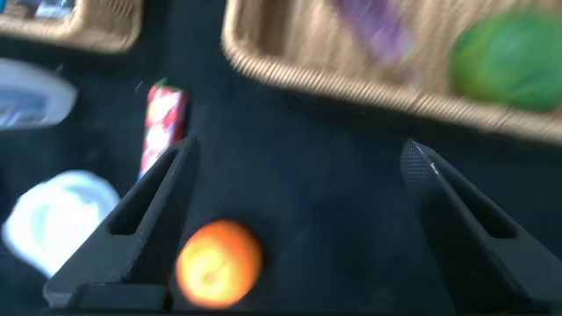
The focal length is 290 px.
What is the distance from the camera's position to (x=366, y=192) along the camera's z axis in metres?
0.265

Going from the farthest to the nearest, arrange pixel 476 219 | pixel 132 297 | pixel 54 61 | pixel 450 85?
pixel 54 61 > pixel 450 85 > pixel 476 219 > pixel 132 297

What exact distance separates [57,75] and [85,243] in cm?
29.2

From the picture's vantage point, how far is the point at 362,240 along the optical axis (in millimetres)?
274

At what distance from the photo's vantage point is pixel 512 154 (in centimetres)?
24.2

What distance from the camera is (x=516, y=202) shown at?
0.248m

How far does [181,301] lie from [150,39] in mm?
276

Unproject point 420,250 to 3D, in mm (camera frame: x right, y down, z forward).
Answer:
(133, 85, 268)

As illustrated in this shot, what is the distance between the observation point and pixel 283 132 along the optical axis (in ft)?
0.870

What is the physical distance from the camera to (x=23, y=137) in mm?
304

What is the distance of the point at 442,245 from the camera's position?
0.319ft

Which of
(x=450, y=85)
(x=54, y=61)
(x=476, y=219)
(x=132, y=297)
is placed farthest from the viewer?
(x=54, y=61)

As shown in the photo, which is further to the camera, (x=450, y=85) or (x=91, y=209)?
(x=91, y=209)

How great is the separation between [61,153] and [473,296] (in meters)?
0.367

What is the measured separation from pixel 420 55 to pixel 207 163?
0.698ft

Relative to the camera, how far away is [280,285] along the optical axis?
29.6 cm

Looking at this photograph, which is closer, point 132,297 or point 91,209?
point 132,297

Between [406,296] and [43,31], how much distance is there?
38.3 cm

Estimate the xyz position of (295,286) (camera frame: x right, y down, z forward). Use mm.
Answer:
(17, 130, 294)

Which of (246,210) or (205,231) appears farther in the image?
(246,210)

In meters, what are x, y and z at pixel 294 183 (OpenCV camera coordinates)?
(0.015, 0.021, 0.273)

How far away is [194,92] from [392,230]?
0.228 metres

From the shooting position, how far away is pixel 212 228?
0.263 metres
